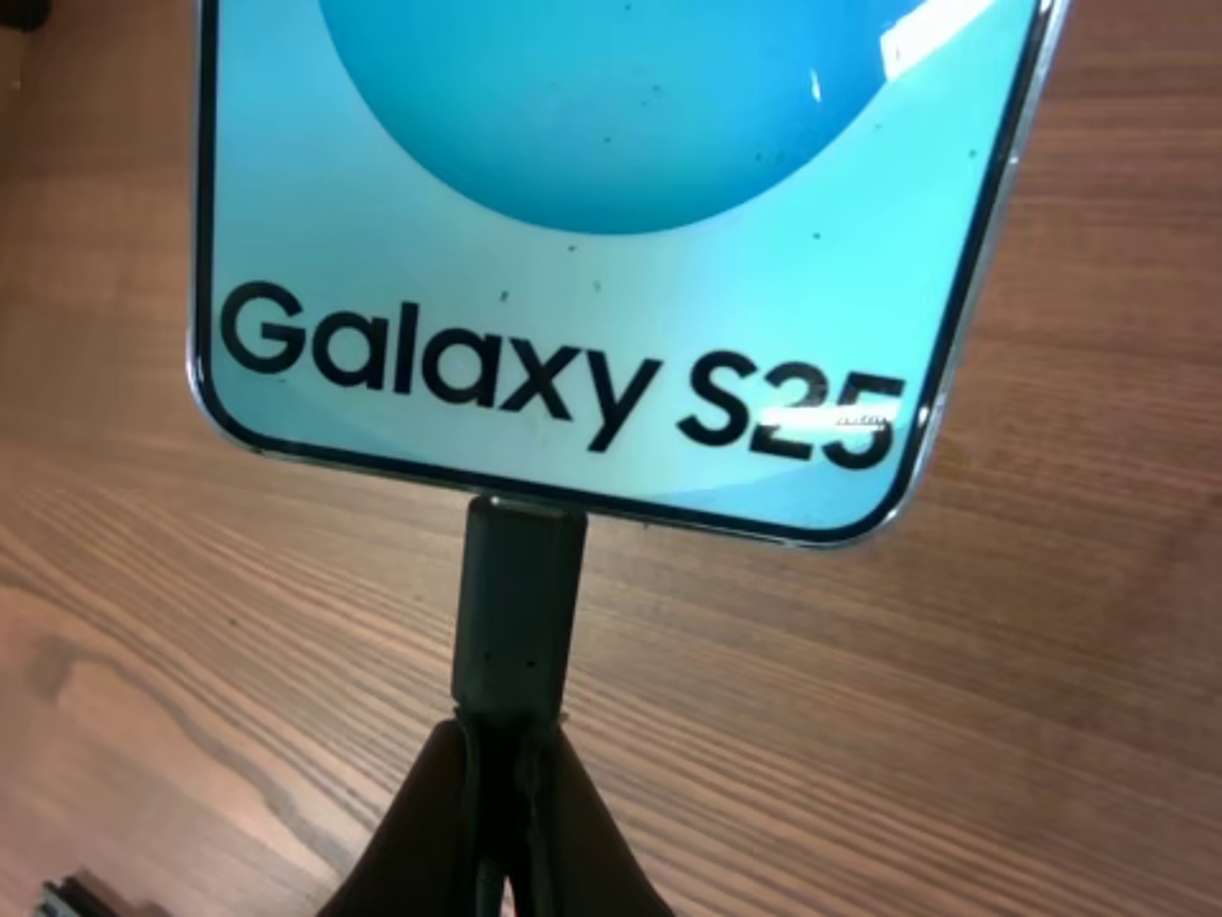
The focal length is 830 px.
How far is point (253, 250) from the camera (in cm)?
7.5
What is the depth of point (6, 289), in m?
0.686
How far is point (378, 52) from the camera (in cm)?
6.8
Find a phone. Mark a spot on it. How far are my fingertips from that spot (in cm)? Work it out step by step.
Where the fingertips would meet: pixel (499, 760), depth ≈ 9.5 cm
Phone: pixel (596, 225), depth ≈ 6.8 cm
Forward = object depth - fingertip depth = 6.8 - 9.5 = -2.7 cm
Right of the fingertips ≈ 0.8 cm
Down from the fingertips ≈ -5.4 cm
Distance = √(forward² + right² + down²) = √((-2.7)² + 0.8² + (-5.4)²) = 6.1 cm
